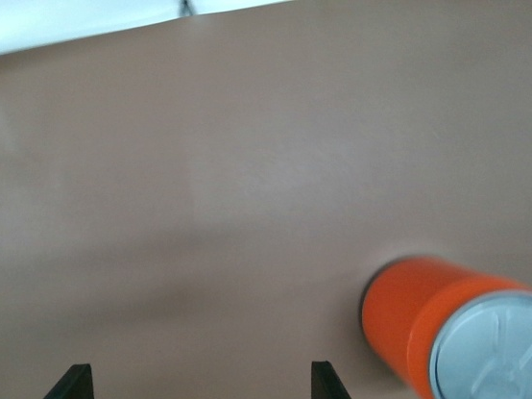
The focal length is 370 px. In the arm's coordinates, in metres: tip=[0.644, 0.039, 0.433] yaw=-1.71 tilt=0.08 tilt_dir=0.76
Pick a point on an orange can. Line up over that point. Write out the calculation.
Orange can: at (449, 324)
Spot straight below the gripper: (234, 250)
Offset right in the picture ≈ 0.236 m
Offset up in the picture ≈ -0.058 m
Picture right, in the arm's axes = (cos(yaw), sin(yaw)) = (cos(-1.71), sin(-1.71)) = (-0.139, -0.990)
Picture up, in the arm's axes = (-sin(yaw), cos(yaw)) = (0.990, -0.139)
Move = offset right · picture right + offset up · picture up = 0.236 · (-0.139, -0.990) + (-0.058) · (0.990, -0.139) = (-0.090, -0.226) m
Goal = tip + move = (0.644, 0.039) + (-0.090, -0.226) = (0.554, -0.187) m
Length of the move = √((-0.090)² + (-0.226)²) = 0.243 m
Already lined up (within 0.02 m)? 0.243 ≥ 0.02, so no
